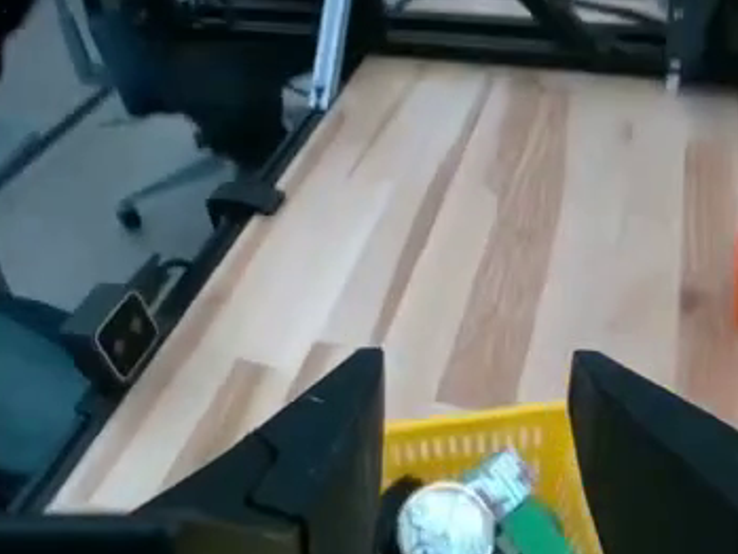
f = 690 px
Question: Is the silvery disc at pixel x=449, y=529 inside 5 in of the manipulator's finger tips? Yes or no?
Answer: no

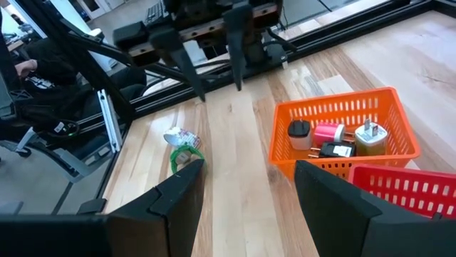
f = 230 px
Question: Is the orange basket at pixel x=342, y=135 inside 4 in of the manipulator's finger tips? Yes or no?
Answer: no

